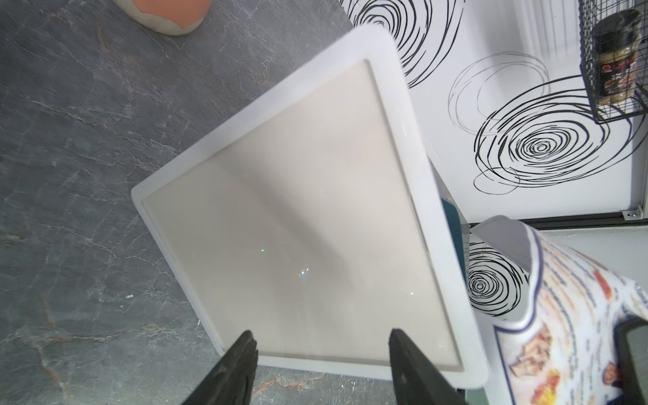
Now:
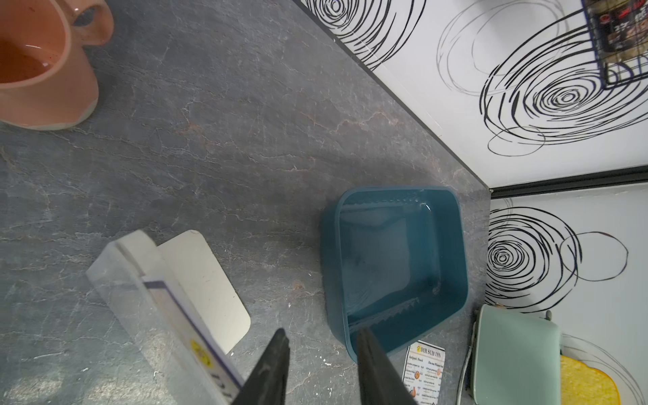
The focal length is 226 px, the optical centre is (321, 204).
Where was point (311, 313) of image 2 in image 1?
hidden
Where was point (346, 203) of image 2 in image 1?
hidden
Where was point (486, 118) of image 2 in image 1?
[477, 156]
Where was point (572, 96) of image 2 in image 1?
[545, 147]
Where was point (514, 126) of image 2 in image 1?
[498, 166]
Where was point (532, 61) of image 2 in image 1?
[521, 112]
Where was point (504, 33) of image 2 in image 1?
[504, 86]
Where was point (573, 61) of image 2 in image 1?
[550, 118]
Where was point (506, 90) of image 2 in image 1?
[498, 133]
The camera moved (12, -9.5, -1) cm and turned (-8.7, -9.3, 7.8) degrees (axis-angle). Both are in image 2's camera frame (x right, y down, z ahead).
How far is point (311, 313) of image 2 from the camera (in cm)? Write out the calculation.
Same point in image 1: hidden, so can't triangulate
Depth ~ 36.2 cm
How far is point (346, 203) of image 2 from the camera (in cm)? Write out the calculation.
Same point in image 1: hidden, so can't triangulate
Depth ~ 41.1 cm
